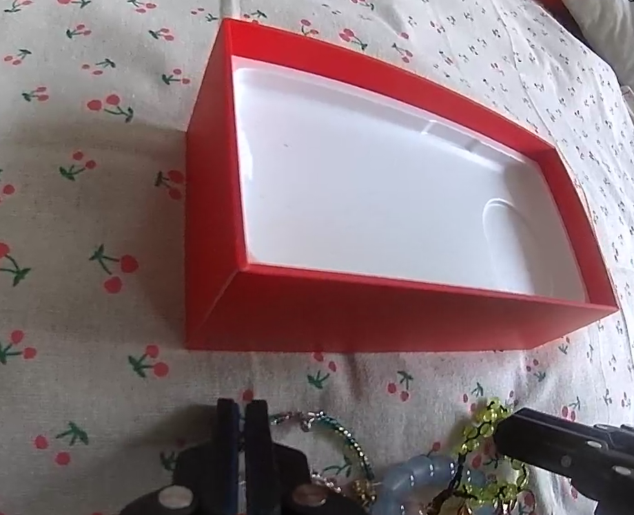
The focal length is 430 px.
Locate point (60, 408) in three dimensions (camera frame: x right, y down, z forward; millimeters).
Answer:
(-68, 40, 94)

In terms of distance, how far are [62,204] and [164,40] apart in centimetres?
10.1

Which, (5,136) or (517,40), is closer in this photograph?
(5,136)

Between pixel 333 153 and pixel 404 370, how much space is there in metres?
0.08

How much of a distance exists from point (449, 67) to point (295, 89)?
0.661 feet

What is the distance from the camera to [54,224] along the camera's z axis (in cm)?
11.5

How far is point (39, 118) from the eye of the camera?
129 millimetres

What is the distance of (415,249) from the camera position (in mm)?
138

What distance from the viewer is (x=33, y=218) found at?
112 mm

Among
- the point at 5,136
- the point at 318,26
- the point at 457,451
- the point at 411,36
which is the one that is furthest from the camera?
the point at 411,36

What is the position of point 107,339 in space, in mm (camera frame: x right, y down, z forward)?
(-60, 23, 109)

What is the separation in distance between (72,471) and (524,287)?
175 millimetres

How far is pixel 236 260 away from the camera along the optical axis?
3.24 inches

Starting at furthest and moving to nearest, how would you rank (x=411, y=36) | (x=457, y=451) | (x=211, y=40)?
(x=411, y=36)
(x=211, y=40)
(x=457, y=451)

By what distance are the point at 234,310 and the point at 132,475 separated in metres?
0.06

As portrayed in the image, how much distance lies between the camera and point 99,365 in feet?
0.34

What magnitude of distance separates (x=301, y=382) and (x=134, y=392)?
0.05 meters

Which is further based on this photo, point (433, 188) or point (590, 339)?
point (590, 339)

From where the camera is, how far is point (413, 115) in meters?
0.16

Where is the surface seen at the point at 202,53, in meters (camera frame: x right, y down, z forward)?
(-0.049, -0.098, 0.178)

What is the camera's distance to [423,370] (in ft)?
0.52

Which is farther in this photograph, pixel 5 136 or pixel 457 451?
pixel 457 451

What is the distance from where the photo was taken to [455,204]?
0.526 ft
